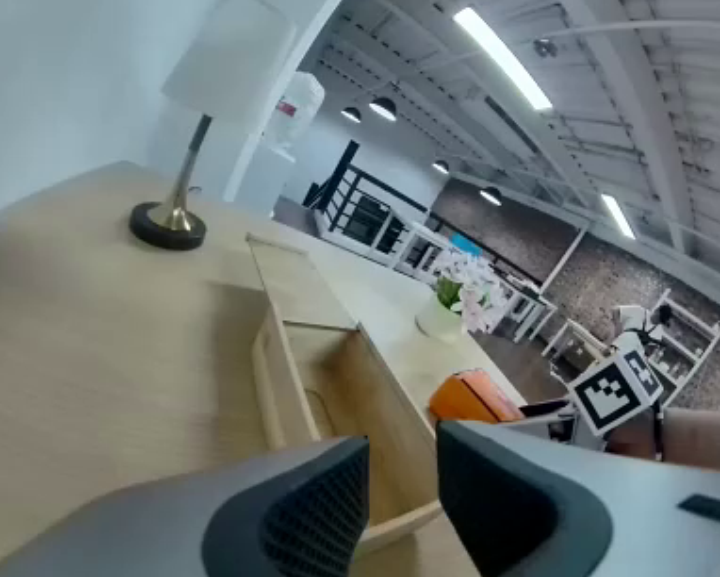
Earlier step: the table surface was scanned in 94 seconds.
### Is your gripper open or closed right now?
Open

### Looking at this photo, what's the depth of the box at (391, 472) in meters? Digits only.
0.25

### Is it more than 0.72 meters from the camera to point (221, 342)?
Nope.

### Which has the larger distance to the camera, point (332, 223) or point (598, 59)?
point (332, 223)

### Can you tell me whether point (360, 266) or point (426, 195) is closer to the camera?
point (360, 266)

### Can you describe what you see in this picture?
Your gripper is above a light wooden table holding a long wooden box with its lid slid open, a lamp, a pot of flowers and an orange object, with a large industrial-style room in the background.

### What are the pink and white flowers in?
The flowers are in a pale pot on the table.

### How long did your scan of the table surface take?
94 seconds

